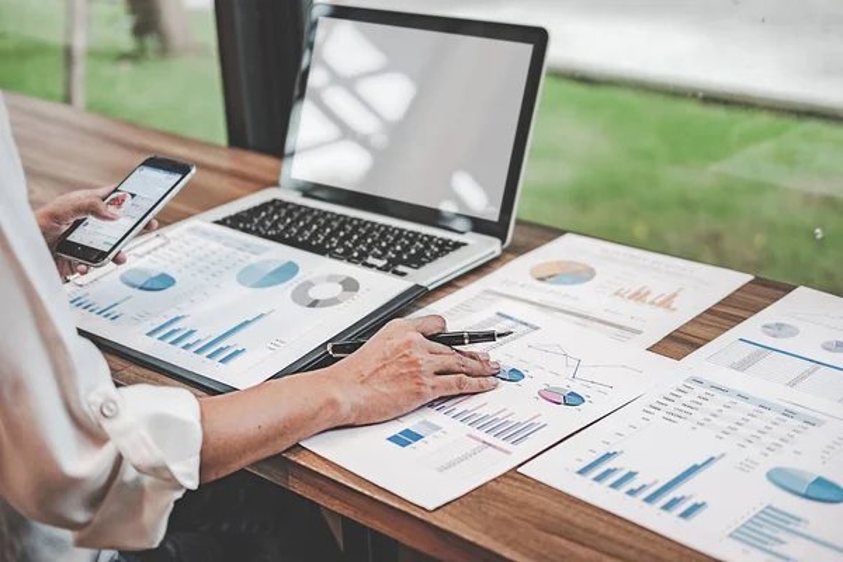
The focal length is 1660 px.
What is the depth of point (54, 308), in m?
1.054
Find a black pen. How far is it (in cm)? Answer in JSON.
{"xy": [436, 337], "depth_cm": 124.3}
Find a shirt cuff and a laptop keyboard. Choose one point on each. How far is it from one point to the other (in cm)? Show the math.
Shirt cuff: at (153, 430), depth ≈ 107.5 cm
Laptop keyboard: at (343, 236), depth ≈ 144.0 cm
Gap in the image plane ≈ 17.2 cm
Depth gap = 144.0 - 107.5 = 36.5 cm
Total distance = √(gap in the image plane² + depth gap²) = √(17.2² + 36.5²) = 40.3 cm
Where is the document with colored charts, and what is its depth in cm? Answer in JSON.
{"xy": [502, 415], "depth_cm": 117.8}
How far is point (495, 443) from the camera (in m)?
1.147
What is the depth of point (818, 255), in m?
1.522
